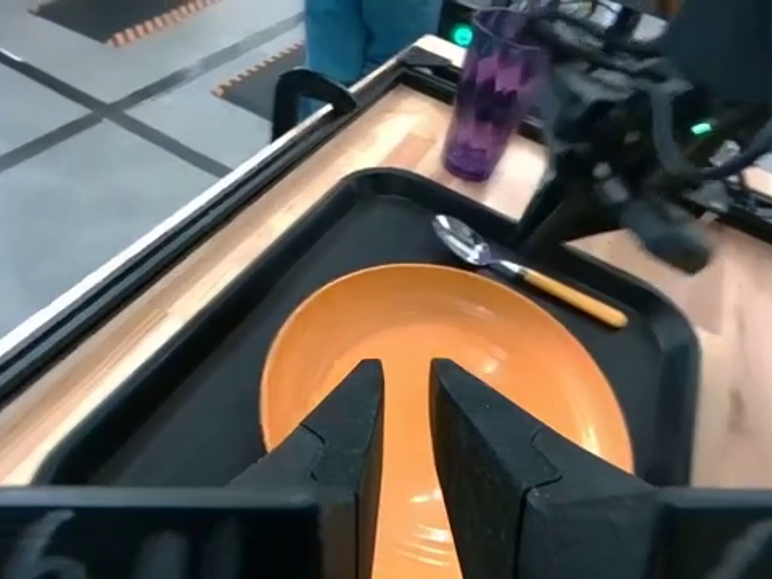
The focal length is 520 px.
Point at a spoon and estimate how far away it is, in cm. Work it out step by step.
Pixel: (459, 235)
Endpoints: (433, 224), (616, 327)
Size in the image = √((616 − 433)² + (327 − 224)²) = 210 px
Actual size ≈ 18.9 cm
Distance from the camera = focal length × actual size ÷ size in the image = 520 × 18.9 ÷ 210 = 46.8 cm
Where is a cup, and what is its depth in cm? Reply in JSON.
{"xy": [505, 61], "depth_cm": 48.6}
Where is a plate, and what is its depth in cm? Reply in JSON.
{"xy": [404, 314], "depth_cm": 42.3}
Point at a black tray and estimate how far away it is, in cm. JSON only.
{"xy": [169, 435], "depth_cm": 33.2}
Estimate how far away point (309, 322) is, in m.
0.377
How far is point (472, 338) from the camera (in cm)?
42.1
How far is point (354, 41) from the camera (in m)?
1.491
